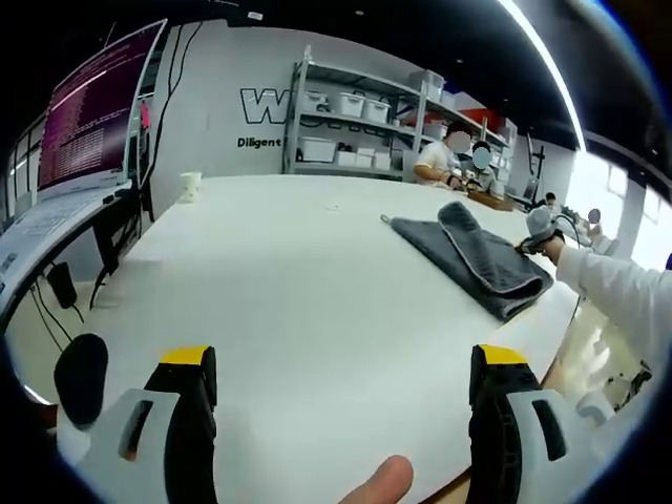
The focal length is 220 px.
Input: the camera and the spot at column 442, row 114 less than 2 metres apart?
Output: No.
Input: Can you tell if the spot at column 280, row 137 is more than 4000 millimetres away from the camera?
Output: No.
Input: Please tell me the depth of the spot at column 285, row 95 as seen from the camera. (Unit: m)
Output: 2.155 metres.
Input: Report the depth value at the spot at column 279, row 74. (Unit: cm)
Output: 198.5 centimetres.
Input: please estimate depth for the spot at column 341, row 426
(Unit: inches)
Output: 4.8 inches.
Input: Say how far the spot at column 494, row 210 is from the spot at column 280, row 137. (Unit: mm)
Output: 2405 millimetres.
